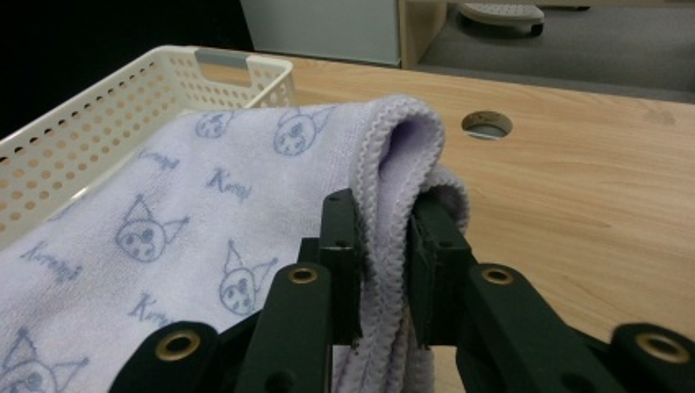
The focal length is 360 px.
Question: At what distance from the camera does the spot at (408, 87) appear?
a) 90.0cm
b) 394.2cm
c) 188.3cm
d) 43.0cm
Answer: d

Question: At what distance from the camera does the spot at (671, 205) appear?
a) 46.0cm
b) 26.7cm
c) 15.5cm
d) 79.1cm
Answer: b

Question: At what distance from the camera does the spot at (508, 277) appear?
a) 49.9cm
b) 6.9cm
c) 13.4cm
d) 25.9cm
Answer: b

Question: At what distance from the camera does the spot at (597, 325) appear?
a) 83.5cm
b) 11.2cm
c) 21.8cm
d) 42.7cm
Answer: c

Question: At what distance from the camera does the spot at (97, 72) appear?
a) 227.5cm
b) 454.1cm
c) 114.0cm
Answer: c

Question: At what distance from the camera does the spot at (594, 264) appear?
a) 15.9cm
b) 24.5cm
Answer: b

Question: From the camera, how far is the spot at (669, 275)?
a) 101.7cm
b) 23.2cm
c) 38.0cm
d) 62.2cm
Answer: b

